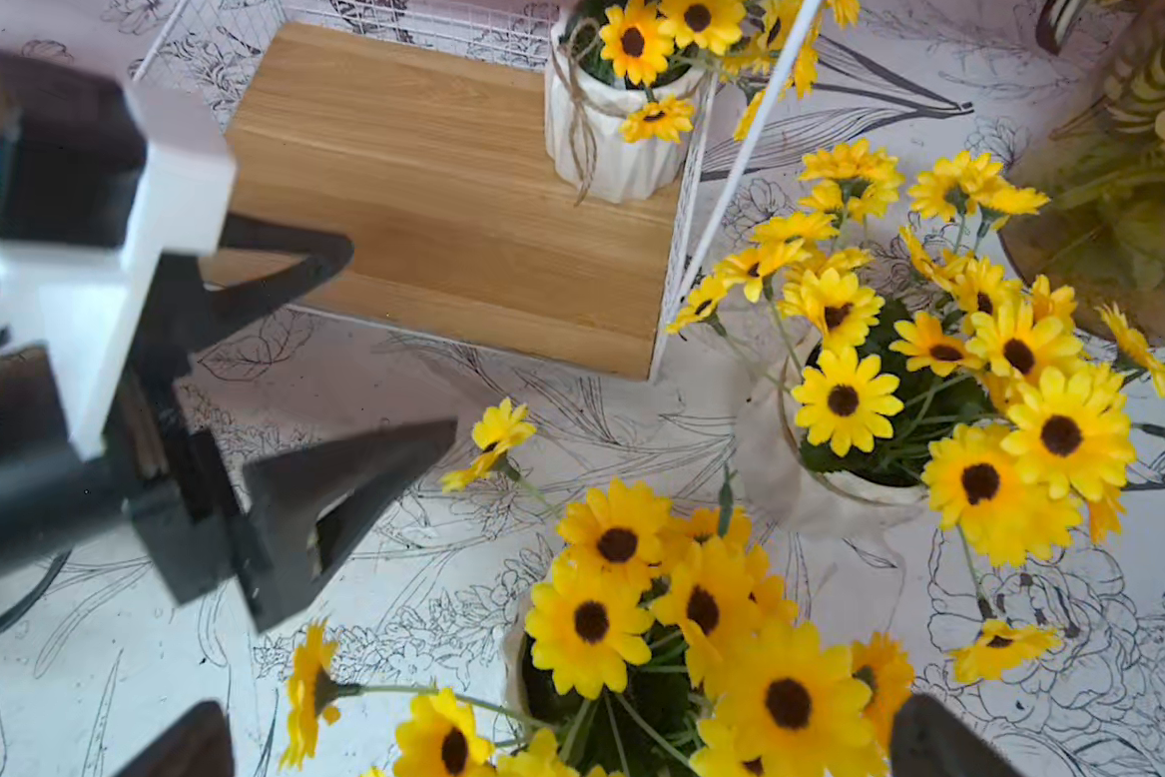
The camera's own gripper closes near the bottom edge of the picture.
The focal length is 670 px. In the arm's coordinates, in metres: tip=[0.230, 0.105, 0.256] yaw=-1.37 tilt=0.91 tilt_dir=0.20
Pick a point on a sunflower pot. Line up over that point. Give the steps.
Sunflower pot: at (588, 108)
Spot straight below the gripper: (566, 722)
Error right in the image ≈ 0.011 m
Error up in the image ≈ 0.271 m
Image right, in the arm's axes = (cos(yaw), sin(yaw)) = (cos(-1.37), sin(-1.37)) = (0.199, -0.980)
Image up, in the arm's axes = (-sin(yaw), cos(yaw)) = (0.980, 0.199)
Move = error right · image right + error up · image up = 0.011 · (0.199, -0.980) + 0.271 · (0.980, 0.199) = (0.268, 0.043) m
Goal = tip + move = (0.230, 0.105) + (0.268, 0.043) = (0.498, 0.148) m
Distance to move = √(0.268² + 0.043²) = 0.271 m
Lined up before moving (within 0.02 m)? 0.271 ≥ 0.02, so no
